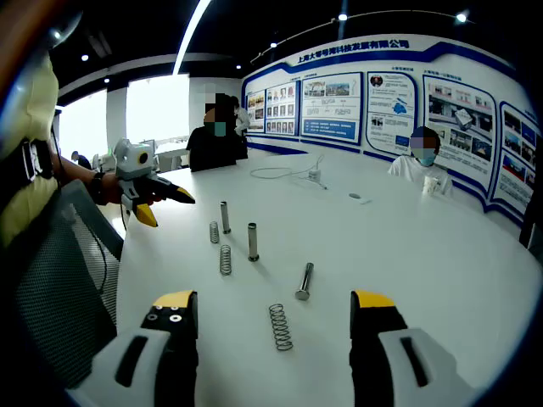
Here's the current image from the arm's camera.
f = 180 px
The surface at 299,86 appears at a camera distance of 260 cm.
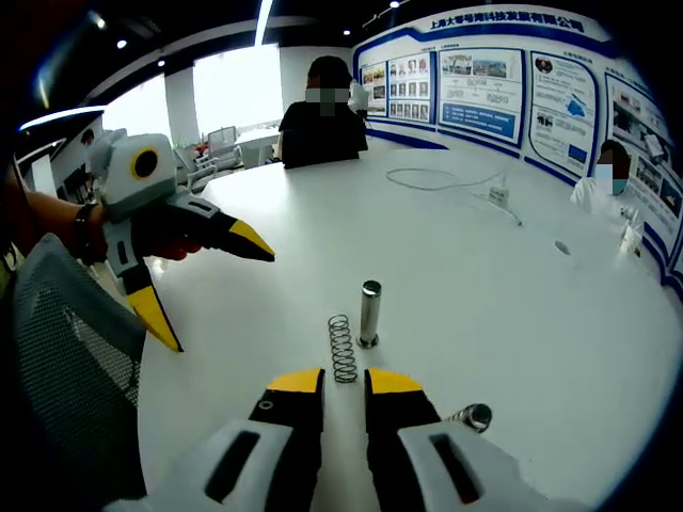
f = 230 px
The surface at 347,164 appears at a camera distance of 57 cm.
